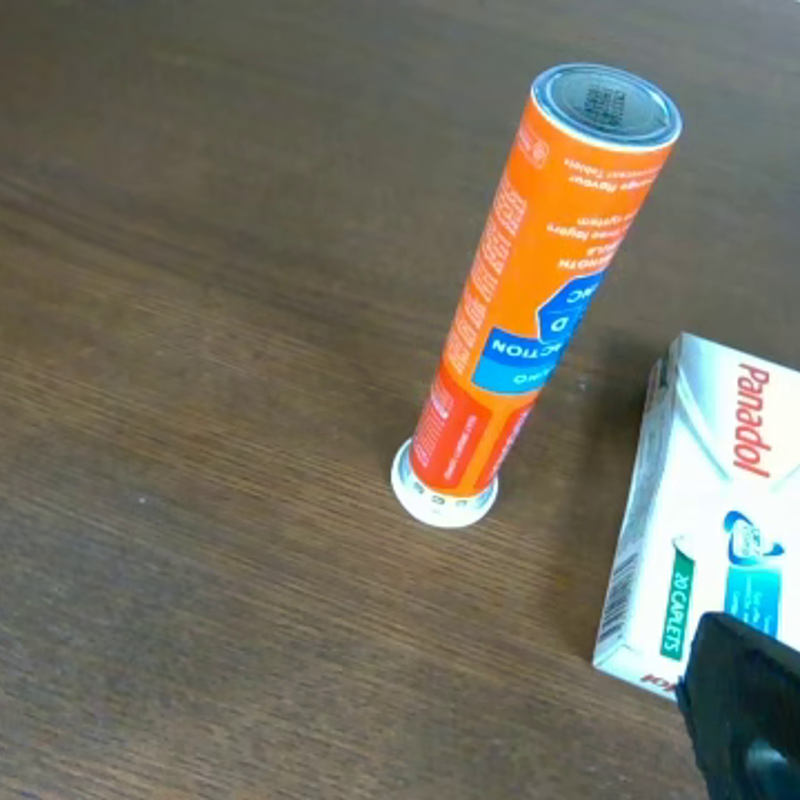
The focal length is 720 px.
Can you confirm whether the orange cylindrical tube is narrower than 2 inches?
yep
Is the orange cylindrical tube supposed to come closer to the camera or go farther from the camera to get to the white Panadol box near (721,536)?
farther
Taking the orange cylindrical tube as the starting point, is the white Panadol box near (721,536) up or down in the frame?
down
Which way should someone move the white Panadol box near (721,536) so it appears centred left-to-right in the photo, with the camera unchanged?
left
